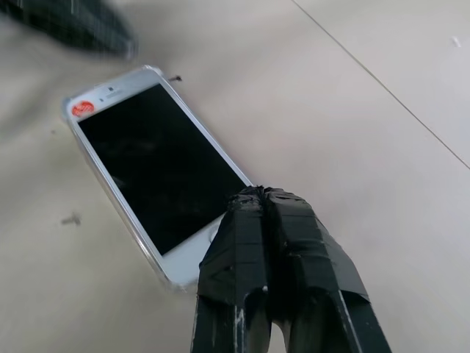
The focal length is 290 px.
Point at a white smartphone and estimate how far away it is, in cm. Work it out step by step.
Position in the image: (170, 209)
Edges: (113, 201), (214, 138)
Apparent size = sqrt((214 - 113)**2 + (201 - 138)**2) = 119 px
Physical size ~ 6.1 cm
Distance = focal length * physical size / apparent size = 290 * 6.1 / 119 = 14.9 cm
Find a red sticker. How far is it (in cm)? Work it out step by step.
Position in the image: (85, 107)
Edges: (72, 112), (92, 104)
Apparent size = sqrt((92 - 72)**2 + (112 - 104)**2) = 22 px
Physical size ~ 1.1 cm
Distance = focal length * physical size / apparent size = 290 * 1.1 / 22 = 14.5 cm
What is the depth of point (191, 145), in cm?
15.6
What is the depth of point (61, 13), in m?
0.111
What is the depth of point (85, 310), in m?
0.122
